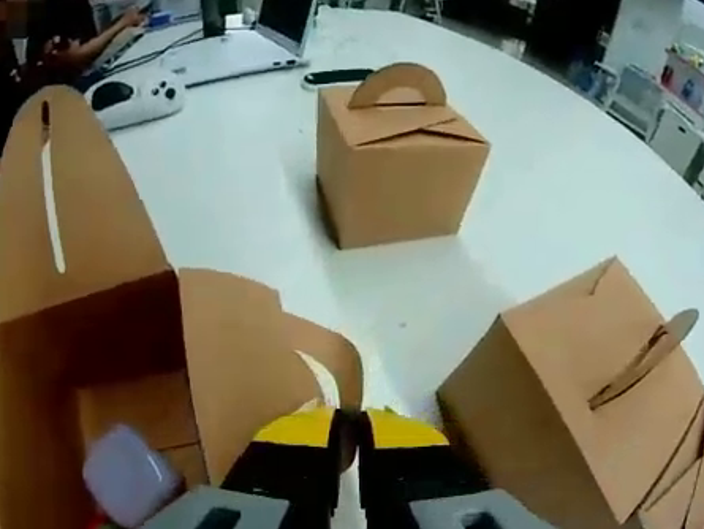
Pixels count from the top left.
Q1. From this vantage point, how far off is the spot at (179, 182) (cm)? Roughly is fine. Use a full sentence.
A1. From the lens, the spot at (179, 182) is about 27 cm away.

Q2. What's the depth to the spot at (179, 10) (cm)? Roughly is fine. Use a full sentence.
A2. Relative to the camera, the spot at (179, 10) sits at a depth of 131 cm.

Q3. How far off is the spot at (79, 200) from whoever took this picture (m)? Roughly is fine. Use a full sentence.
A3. The distance between the lens and the spot at (79, 200) is 0.09 m.

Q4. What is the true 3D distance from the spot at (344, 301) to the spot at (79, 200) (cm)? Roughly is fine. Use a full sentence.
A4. The estimated distance from the spot at (79, 200) to the spot at (344, 301) is 16 cm.

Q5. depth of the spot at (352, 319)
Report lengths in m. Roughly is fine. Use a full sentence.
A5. The estimated depth of the spot at (352, 319) from the camera is 0.20 m.

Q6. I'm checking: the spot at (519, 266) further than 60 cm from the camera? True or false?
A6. False.

